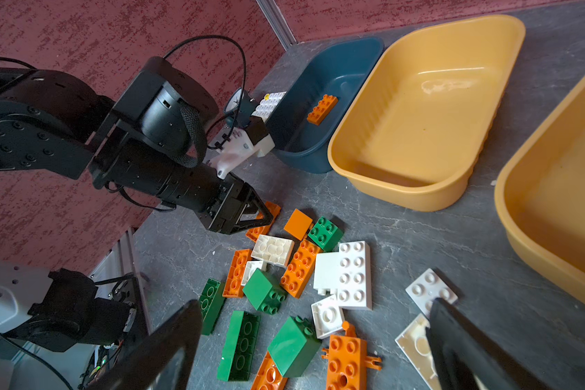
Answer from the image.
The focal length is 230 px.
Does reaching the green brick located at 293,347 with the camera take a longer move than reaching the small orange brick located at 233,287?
no
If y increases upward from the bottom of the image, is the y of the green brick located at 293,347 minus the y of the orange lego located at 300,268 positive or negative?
negative
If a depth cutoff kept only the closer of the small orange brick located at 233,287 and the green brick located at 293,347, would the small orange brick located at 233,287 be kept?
no
